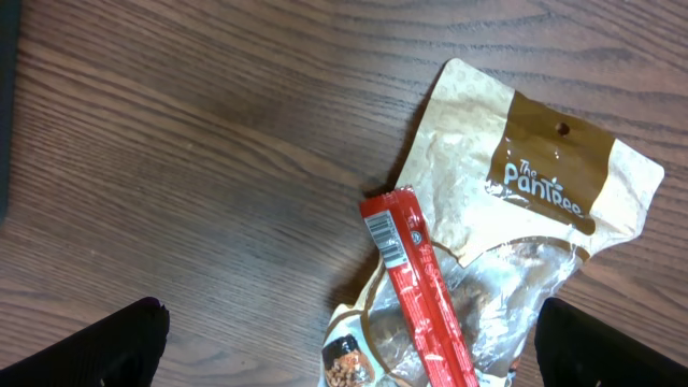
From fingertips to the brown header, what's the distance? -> 161 millimeters.
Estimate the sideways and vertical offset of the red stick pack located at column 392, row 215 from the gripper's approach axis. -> Right: 28 millimeters, down: 28 millimeters.
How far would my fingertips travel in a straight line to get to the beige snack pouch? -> 148 millimeters.
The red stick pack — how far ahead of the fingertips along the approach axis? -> 105 millimeters.
